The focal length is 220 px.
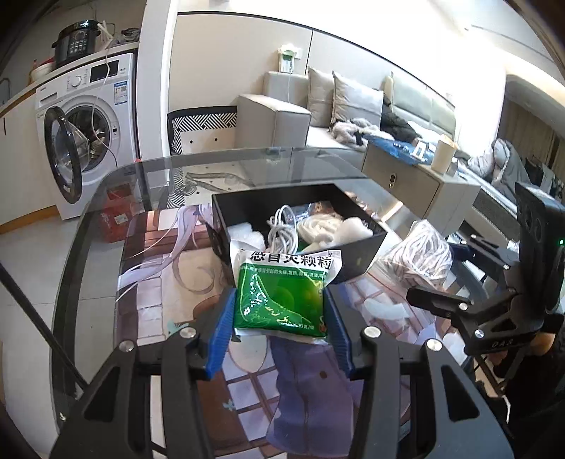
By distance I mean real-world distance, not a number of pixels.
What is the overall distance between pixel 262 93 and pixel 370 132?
2.749ft

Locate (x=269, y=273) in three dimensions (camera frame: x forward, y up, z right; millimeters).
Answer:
(122, -22, -7)

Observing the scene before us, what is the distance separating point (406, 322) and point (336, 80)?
1526 mm

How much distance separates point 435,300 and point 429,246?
0.209 ft

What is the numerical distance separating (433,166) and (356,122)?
749mm

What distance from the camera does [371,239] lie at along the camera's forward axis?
0.224 metres

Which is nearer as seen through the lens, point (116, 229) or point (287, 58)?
point (116, 229)

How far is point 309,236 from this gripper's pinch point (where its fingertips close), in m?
0.146

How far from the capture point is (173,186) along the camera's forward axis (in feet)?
1.334

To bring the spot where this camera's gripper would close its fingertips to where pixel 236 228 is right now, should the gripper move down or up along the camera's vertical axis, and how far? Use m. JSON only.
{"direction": "up", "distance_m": 0.043}

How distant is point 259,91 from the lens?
1376 mm

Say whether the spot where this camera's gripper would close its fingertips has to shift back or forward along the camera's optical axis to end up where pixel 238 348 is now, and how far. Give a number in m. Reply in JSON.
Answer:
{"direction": "forward", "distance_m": 0.052}

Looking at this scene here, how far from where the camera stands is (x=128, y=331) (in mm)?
167

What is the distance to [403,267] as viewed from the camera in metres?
0.147

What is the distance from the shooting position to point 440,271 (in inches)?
6.00

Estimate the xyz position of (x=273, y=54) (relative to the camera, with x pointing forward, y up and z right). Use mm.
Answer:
(1197, 1341, -56)

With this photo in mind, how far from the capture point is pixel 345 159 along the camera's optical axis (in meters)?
1.120

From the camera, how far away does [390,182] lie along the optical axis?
2.738 ft

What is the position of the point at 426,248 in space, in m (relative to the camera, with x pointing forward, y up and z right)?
(0.170, -0.012, 0.136)

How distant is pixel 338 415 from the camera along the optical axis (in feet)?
0.456

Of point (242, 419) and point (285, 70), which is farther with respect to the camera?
point (285, 70)

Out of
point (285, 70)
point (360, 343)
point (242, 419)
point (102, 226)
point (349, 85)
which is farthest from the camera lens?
point (285, 70)

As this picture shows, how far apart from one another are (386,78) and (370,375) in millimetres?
2439

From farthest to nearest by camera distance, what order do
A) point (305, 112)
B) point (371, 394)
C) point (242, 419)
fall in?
point (305, 112) > point (242, 419) > point (371, 394)

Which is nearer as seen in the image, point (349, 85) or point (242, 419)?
point (242, 419)

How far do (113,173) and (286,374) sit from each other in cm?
57.4

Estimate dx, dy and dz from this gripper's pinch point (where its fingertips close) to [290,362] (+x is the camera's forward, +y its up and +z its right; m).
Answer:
(0.048, -0.085, 0.009)
